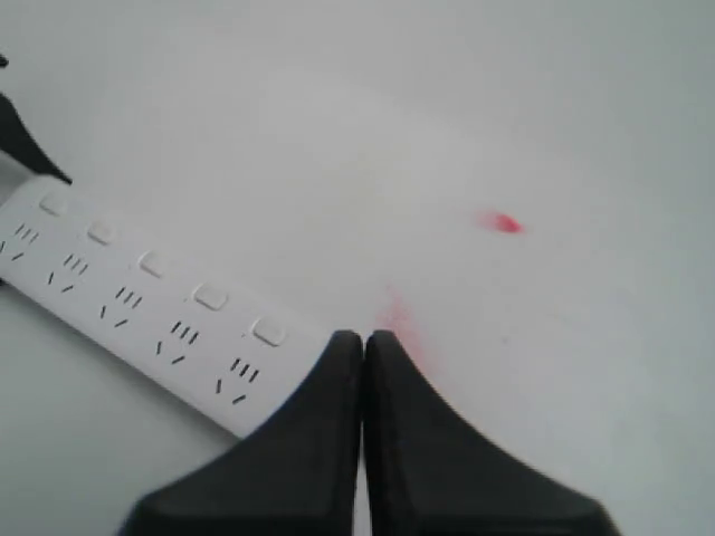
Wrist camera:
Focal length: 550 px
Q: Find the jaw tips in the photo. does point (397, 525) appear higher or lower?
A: lower
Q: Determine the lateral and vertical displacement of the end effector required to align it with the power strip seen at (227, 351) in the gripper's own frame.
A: 6.9 cm left, then 8.2 cm down
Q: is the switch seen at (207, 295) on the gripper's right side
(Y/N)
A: N
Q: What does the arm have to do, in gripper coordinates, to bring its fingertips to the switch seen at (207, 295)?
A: 8.3 cm left, then 6.1 cm down, then 18.1 cm forward
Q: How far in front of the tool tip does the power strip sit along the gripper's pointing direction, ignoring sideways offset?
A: approx. 15.6 cm
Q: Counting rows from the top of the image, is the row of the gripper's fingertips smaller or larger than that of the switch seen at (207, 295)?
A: larger
